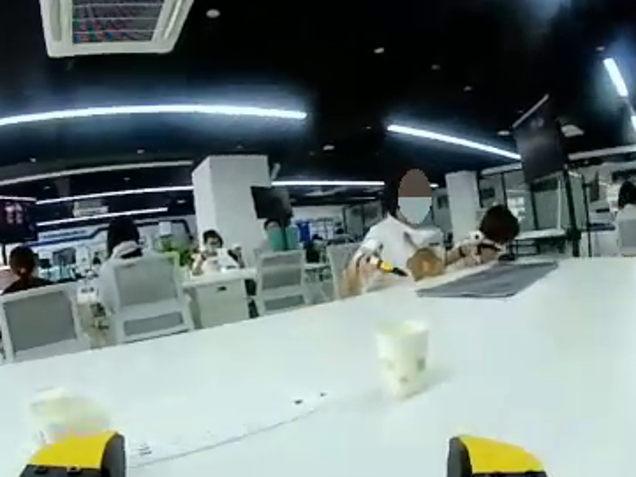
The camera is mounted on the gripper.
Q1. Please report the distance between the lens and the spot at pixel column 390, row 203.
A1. 5.5 ft from the camera.

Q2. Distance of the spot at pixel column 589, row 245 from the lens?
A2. About 12.7 ft from the camera.

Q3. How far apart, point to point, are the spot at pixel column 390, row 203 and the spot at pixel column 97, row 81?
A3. 9.9 ft

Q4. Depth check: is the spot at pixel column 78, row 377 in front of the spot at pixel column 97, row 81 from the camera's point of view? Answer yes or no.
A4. Yes.

